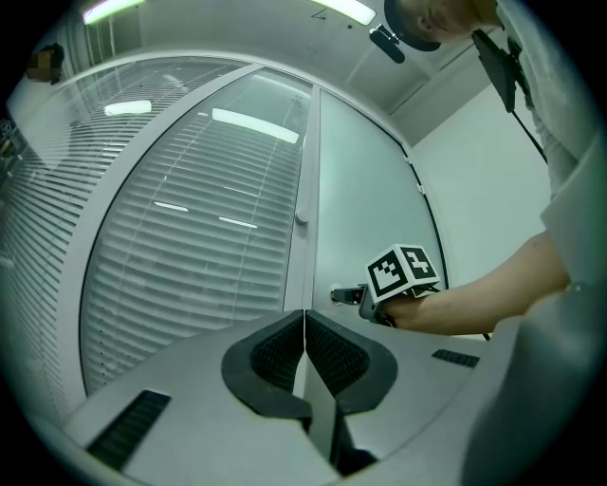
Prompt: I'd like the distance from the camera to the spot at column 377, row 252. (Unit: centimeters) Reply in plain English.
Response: Approximately 41.0cm.

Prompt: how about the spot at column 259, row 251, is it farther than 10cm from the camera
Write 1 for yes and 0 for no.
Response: 1

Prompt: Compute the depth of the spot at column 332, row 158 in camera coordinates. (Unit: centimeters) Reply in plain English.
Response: That's 46.7cm.

